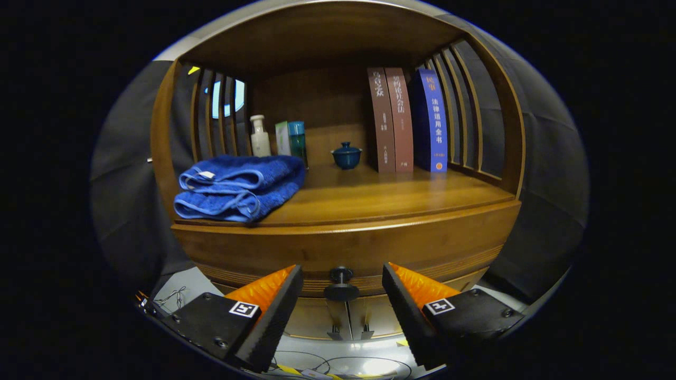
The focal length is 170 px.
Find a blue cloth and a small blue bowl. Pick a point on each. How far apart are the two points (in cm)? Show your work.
Blue cloth: pixel (238, 186), depth ≈ 18.4 cm
Small blue bowl: pixel (346, 154), depth ≈ 36.5 cm
Gap across the image ≈ 16.3 cm
Depth gap = 36.5 − 18.4 = 18.1 cm
Total distance = √(gap across the image² + depth gap²) = √(16.3² + 18.1²) = 24.4 cm
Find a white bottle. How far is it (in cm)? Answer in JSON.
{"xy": [259, 136], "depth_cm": 35.4}
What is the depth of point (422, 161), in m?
0.357
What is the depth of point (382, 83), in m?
0.261
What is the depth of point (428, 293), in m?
0.081
